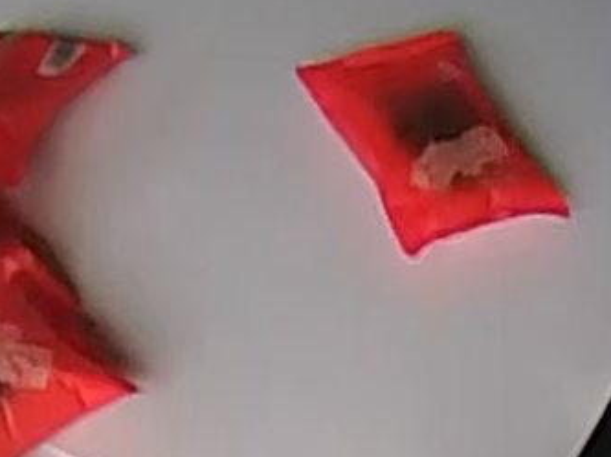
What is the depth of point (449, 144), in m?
0.710
